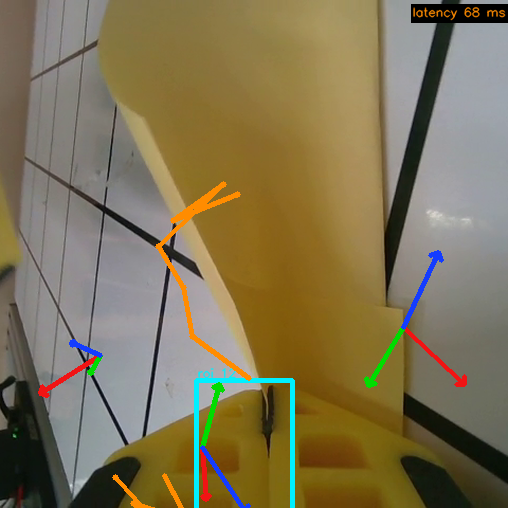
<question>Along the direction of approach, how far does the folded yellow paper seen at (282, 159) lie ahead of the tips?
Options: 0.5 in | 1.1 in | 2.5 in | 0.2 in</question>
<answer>1.1 in</answer>
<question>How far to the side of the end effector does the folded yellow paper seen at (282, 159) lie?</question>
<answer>right: 0.1 in</answer>
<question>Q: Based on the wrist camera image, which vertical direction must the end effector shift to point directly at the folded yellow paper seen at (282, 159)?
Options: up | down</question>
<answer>up</answer>
